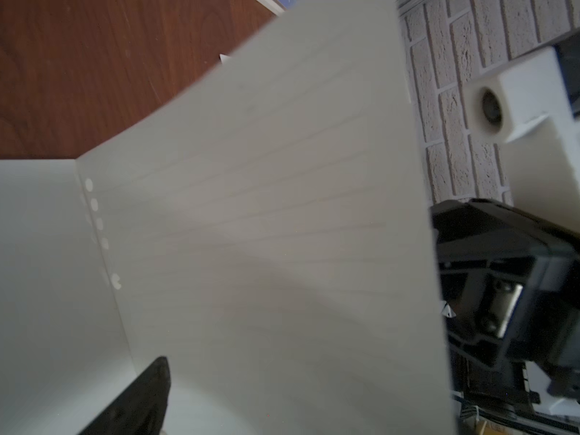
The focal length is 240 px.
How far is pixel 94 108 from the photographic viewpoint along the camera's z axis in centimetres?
12.9

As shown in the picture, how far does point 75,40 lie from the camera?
0.416 ft

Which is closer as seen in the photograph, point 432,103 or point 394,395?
point 394,395

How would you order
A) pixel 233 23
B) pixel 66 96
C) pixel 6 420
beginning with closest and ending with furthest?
pixel 6 420
pixel 66 96
pixel 233 23

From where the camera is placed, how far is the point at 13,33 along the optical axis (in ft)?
0.359

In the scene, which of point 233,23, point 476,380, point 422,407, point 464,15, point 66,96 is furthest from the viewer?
point 464,15

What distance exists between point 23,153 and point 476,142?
0.775 m

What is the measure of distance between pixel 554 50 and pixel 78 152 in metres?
0.226

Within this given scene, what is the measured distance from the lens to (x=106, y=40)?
13.8 cm

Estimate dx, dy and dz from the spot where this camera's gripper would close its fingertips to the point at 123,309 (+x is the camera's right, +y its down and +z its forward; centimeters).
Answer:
(-8.5, -0.6, 3.1)

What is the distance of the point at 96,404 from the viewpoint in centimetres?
11.4

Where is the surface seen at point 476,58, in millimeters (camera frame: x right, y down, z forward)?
(434, -346, 595)

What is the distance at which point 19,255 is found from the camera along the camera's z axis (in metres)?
0.101

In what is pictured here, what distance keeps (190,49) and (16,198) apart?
0.141 meters

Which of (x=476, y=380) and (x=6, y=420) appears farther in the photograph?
(x=476, y=380)

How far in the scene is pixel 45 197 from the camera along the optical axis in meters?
0.110

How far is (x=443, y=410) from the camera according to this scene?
2.34 inches

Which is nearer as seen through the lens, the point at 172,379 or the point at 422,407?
the point at 422,407

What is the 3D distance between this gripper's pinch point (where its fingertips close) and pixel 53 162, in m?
0.137

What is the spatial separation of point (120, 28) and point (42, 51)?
0.046 meters

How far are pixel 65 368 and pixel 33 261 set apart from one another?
0.162ft

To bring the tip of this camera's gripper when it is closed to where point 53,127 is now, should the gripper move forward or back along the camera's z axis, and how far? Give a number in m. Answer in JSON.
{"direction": "forward", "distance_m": 0.021}

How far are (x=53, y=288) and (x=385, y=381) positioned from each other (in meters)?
0.143

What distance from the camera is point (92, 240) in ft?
0.397

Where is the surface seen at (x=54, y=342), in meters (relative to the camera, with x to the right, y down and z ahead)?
(-0.109, 0.054, 0.106)

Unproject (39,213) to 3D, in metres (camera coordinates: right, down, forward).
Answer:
(-0.117, -0.002, 0.107)

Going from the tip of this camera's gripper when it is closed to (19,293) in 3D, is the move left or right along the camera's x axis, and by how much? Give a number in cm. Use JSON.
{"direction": "left", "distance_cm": 11.4}
